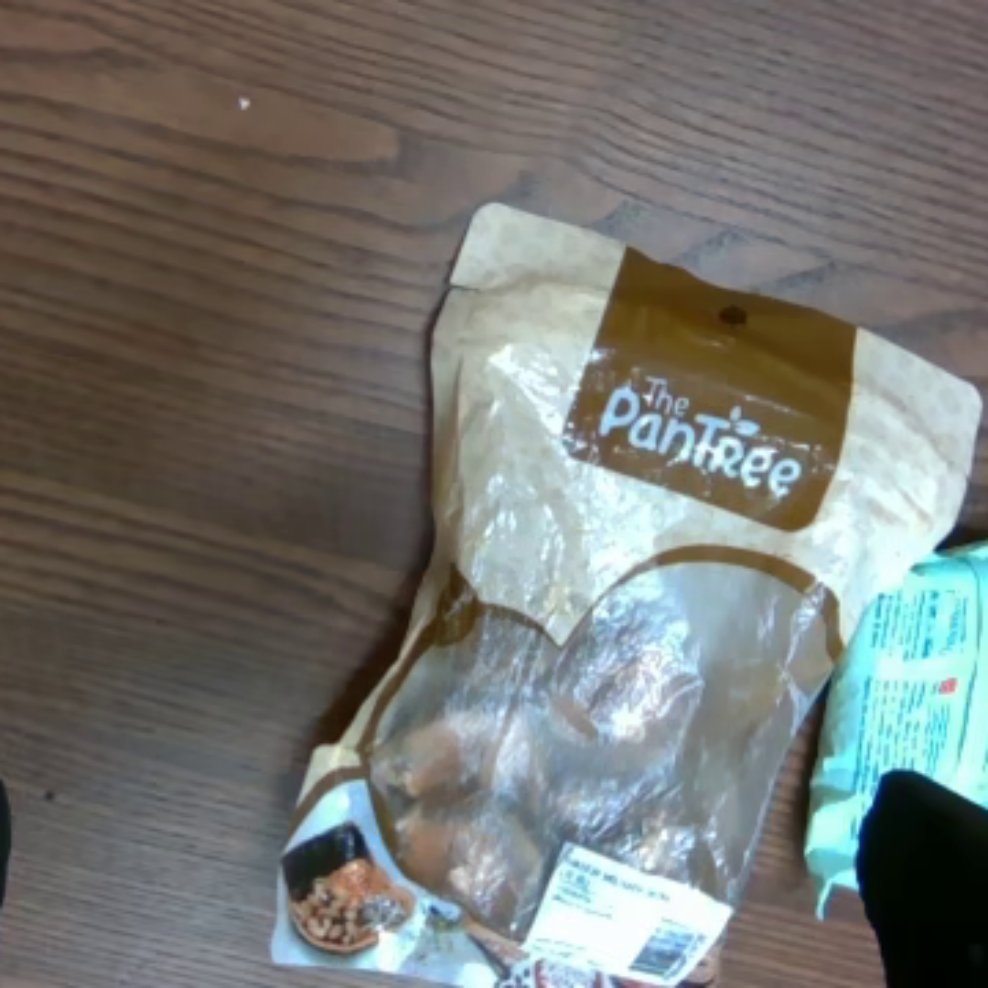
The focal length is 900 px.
Which piece, left or right, would the teal packet seen at column 964, row 673 land in if the picture were sliced top to bottom at a point between the teal packet seen at column 964, row 673 and the white label seen at column 624, row 923?
A. left
B. right
B.
Looking from the camera, should the label 'the teal packet seen at column 964, row 673 is on the left of the white label seen at column 624, row 923' be rejected?
A. yes
B. no
A.
To centre the tan-and-brown snack pouch seen at column 703, row 451 in the frame, would a left or right pan of the camera help?
A. right
B. left
A.
